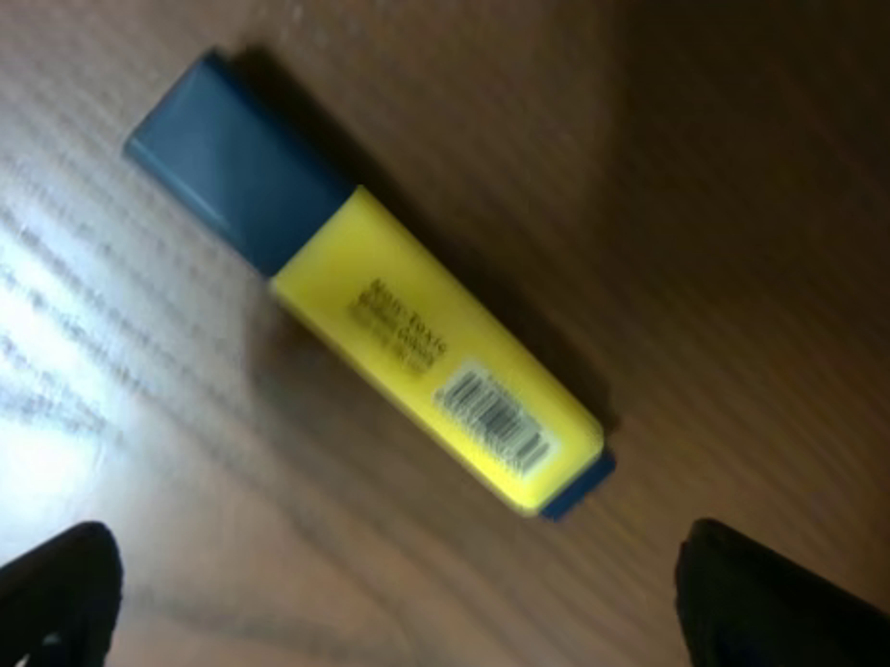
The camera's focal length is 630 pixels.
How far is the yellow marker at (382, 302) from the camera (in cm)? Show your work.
Real size ≈ 11.3 cm
Edge pixels: (167, 95), (582, 495)
Apparent size = √((582 − 167)² + (495 − 95)²) = 576 px
Distance = focal length × real size ÷ apparent size = 630 × 11.3 ÷ 576 = 12.4 cm
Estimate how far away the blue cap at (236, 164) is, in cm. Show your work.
Real size ≈ 3.3 cm
Edge pixels: (164, 96), (310, 235)
Apparent size = √((310 − 164)² + (235 − 96)²) = 202 px
Distance = focal length × real size ÷ apparent size = 630 × 3.3 ÷ 202 = 10.3 cm
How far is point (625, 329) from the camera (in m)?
0.14
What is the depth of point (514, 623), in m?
0.16
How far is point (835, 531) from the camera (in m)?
0.17
